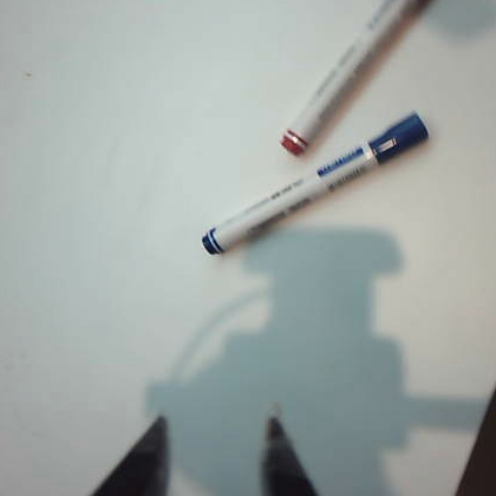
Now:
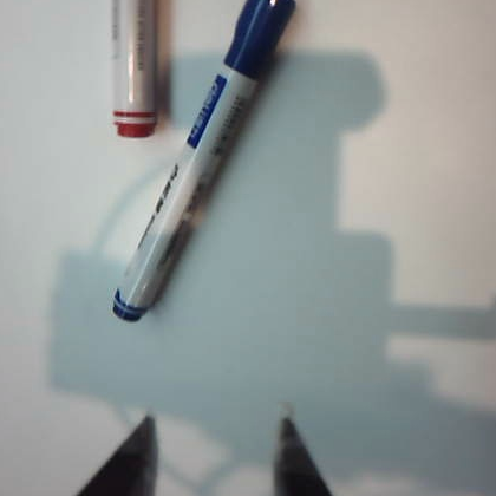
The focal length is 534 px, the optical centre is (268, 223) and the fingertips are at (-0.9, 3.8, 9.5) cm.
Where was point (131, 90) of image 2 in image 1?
[305, 125]
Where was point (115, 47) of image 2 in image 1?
[314, 99]
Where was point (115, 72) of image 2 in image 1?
[303, 111]
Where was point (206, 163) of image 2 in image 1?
[319, 189]
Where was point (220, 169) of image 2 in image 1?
[324, 196]
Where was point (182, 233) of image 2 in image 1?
[276, 220]
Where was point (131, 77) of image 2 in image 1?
[310, 119]
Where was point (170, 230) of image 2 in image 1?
[271, 213]
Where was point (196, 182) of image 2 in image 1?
[306, 196]
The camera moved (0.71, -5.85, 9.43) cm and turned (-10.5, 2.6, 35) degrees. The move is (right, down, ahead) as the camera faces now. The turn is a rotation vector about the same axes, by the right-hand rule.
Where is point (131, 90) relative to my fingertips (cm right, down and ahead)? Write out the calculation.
In image 1: (305, 125)
Lens distortion: small
With the camera's turn undone = (305, 125) rotated by (10.5, -2.6, -35) degrees = (187, 29)
Parallax in y = 29 - 90 = -61 px
Pixels from centre = 29 - 223 = -194 px
Depth = (focal length × move down - pixels from centre × move ahead) / parallax = (534 × (-5.85) - (-194) × 9.43) / (-61) = (-3123.9 - (-1829.42)) / (-61) = -1294.48 / (-61) = 21.2 cm
Right of the camera = (x - centre x) × depth / focal length = (131 - 268) × 21.2 / 534 = -5.4 cm
Down from the camera = (y - centre y) × depth / focal length = (90 - 223) × 21.2 / 534 = -5.3 cm
Offset = (right, down, depth) - fingertips = (-5.4, -5.3, 21.2) - (-0.9, 3.8, 9.5) = (-4.5, -9.1, 11.7) cm
Between the fingers? no
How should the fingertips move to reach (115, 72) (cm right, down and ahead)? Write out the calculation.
In image 1: (303, 111)
Lens distortion: small
With the camera's turn undone = (303, 111) rotated by (10.5, -2.6, -35) degrees = (177, 17)
Parallax in x = 177 - 115 = 62 px
Pixels from centre = 177 - 268 = -91 px
Depth = (focal length × move right - pixels from centre × move ahead) / parallax = (534 × 0.71 - (-91) × 9.43) / 62 = (379.14 - (-858.13)) / 62 = 1237.27 / 62 = 20.0 cm
Right of the camera = (x - centre x) × depth / focal length = (115 - 268) × 20.0 / 534 = -5.7 cm
Down from the camera = (y - centre y) × depth / focal length = (72 - 223) × 20.0 / 534 = -5.7 cm
Offset = (right, down, depth) - fingertips = (-5.7, -5.7, 20.0) - (-0.9, 3.8, 9.5) = (-4.8, -9.5, 10.5) cm
Between the fingers? no
